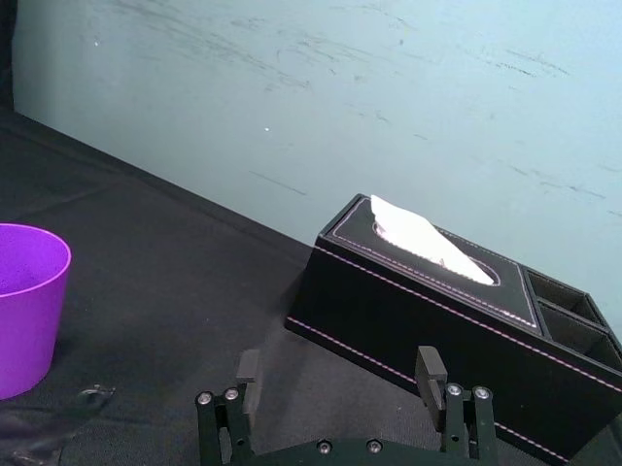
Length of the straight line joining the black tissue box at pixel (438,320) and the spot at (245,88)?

568 millimetres

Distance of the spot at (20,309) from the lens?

177 millimetres

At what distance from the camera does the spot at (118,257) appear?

337 millimetres

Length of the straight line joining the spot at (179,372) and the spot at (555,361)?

253 millimetres

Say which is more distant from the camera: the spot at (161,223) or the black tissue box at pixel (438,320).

the spot at (161,223)

